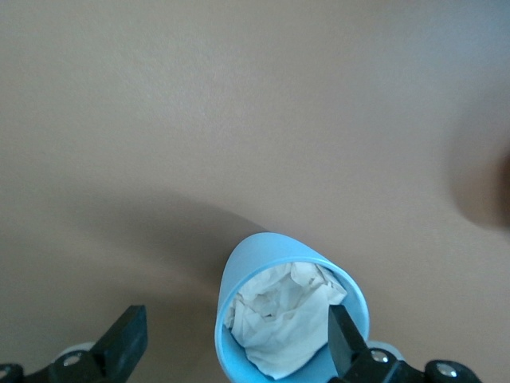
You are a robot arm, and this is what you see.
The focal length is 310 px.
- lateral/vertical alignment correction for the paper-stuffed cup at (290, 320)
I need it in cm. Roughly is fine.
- 3 cm right, 2 cm down.
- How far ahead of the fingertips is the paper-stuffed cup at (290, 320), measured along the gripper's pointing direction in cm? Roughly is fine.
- ~2 cm.
